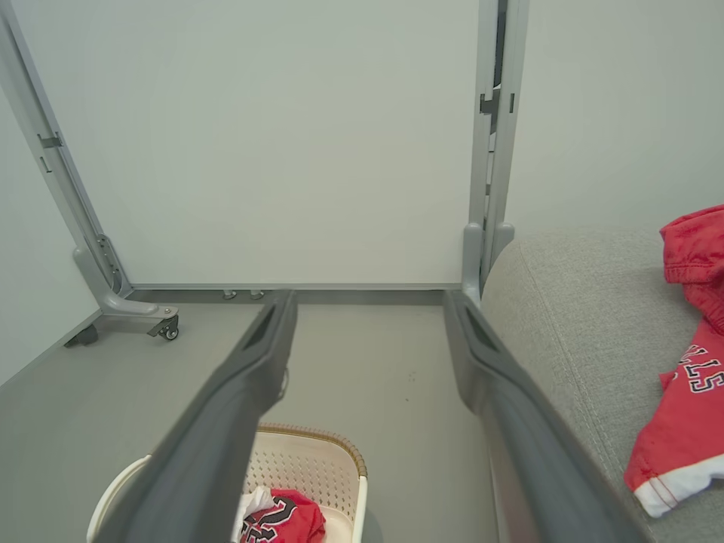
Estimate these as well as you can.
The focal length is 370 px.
the cream basket seen at <319, 461> / the light-grey seat seen at <575, 325> distance:
366 mm
distant one of the cream basket seen at <319, 461>, the light-grey seat seen at <575, 325>:
the cream basket
the surface at <466, 252> / the surface at <381, 474> distance:
505 mm
depth of the surface at <381, 474>:
593 mm
the surface at <16, 179> depth value:
736 mm
depth reading for the surface at <161, 160>:
865 mm
the surface at <455, 129> camera depth:
749 mm
